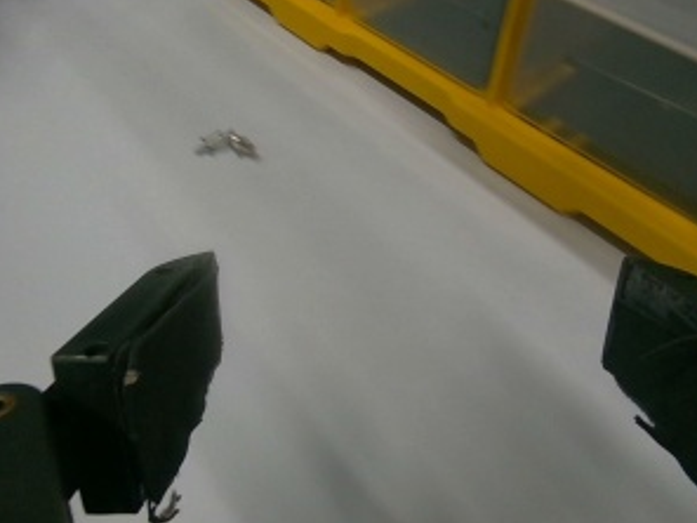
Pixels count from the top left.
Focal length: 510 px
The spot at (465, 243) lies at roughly 0.235 m from the camera.
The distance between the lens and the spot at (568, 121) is 0.231 m.
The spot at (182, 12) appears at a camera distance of 0.370 m.
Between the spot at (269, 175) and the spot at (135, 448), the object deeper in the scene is the spot at (269, 175).
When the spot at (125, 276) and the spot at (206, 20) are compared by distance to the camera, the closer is the spot at (125, 276).
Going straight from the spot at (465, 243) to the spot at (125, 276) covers 0.152 m.
